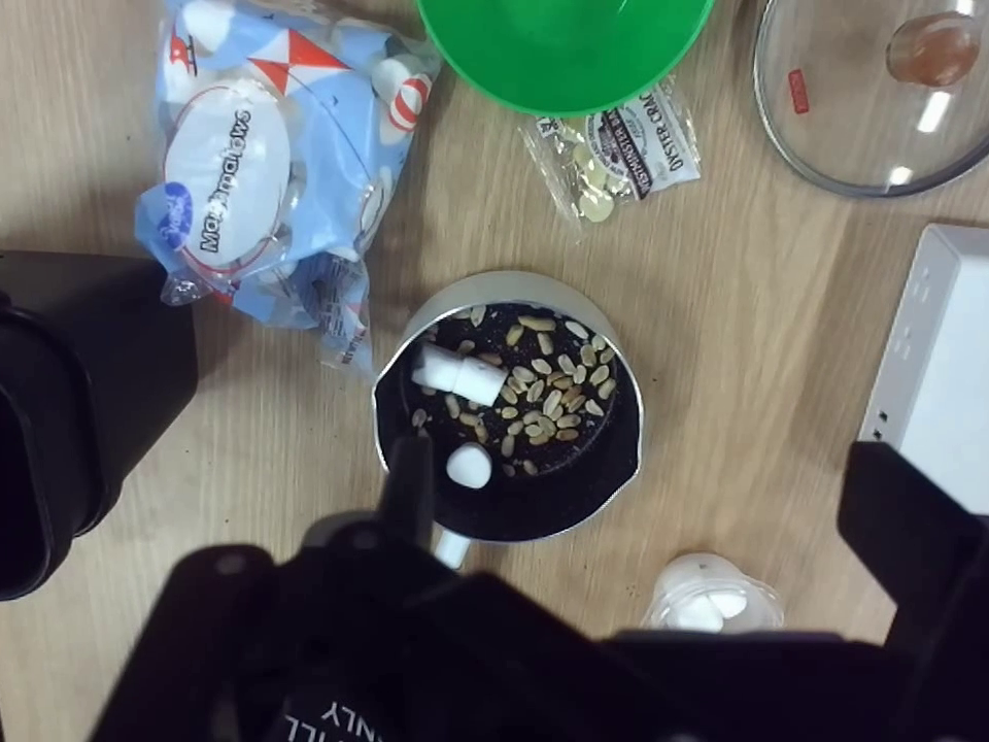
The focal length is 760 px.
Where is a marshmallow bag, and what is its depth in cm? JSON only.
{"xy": [293, 86], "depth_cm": 39.7}
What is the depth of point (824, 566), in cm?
57.9
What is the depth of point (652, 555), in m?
0.580
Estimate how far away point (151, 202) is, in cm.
42.7
